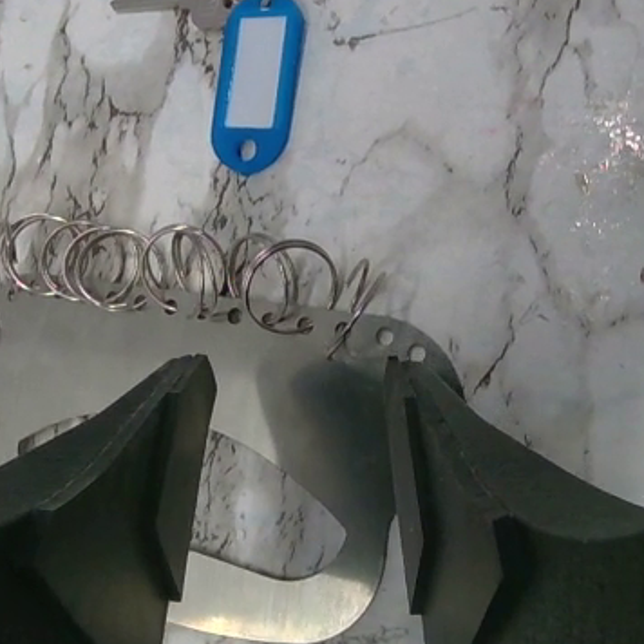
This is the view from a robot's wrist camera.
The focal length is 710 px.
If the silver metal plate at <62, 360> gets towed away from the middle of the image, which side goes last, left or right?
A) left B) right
B
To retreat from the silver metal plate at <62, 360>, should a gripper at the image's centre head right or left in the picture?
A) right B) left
A
